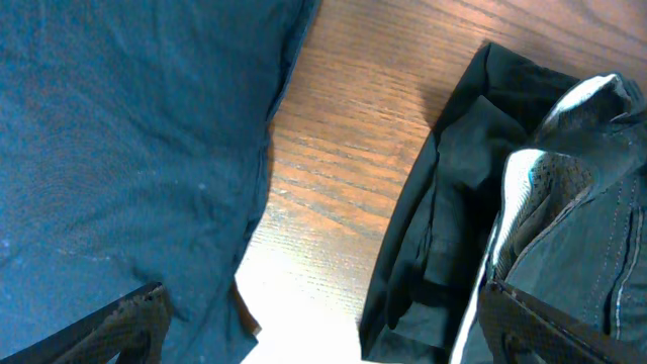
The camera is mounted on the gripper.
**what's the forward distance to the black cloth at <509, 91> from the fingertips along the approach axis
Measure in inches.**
That'd be 8.3 inches.

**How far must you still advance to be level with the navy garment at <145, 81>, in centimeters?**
The navy garment at <145, 81>: 12.2 centimeters.

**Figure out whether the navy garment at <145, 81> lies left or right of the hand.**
left

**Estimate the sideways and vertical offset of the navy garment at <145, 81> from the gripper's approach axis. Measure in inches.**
Go 4.1 inches left and 1.7 inches up.

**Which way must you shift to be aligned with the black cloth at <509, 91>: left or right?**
Right, judging by the image.

